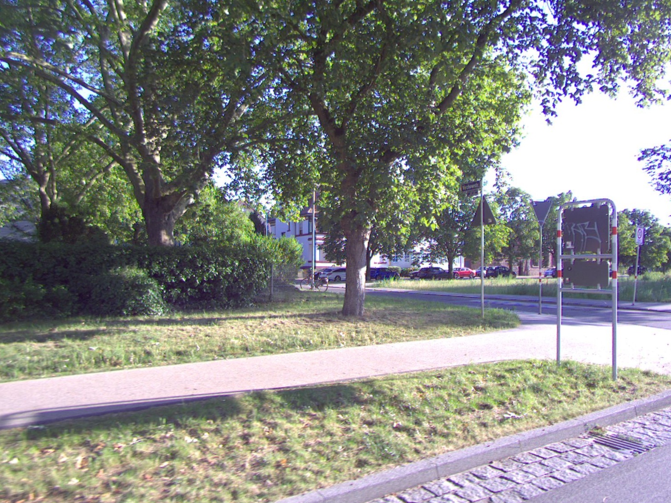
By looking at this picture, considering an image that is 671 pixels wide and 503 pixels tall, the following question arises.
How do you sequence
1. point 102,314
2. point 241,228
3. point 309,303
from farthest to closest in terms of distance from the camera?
point 241,228 > point 309,303 > point 102,314

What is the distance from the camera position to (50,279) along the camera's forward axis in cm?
898

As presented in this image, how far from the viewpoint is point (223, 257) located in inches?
438

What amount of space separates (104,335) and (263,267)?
18.8 ft

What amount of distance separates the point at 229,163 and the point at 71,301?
4588 millimetres

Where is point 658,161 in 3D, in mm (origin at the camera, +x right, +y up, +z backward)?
(20854, 5622, -30089)

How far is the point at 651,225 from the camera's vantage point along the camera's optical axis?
2706 inches

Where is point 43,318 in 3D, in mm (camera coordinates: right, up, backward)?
(-5456, -1198, -7922)

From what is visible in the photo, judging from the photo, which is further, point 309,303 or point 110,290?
point 309,303

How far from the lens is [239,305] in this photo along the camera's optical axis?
434 inches

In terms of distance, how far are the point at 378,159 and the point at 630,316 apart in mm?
9811

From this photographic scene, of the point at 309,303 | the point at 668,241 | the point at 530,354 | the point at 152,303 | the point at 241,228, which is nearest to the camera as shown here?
the point at 530,354

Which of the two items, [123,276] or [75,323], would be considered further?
[123,276]

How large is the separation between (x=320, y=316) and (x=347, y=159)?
3.46 meters

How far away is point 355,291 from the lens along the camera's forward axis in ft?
32.6

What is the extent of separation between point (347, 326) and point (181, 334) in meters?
3.04

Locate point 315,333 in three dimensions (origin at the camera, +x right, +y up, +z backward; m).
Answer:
(-0.35, -1.40, -7.76)

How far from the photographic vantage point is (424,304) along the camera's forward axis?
495 inches

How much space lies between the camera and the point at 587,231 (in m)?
6.24

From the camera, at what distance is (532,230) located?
51.3 meters

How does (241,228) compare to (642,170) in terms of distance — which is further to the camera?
(642,170)

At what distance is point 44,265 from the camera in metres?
8.90

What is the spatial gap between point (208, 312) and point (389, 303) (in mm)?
5306
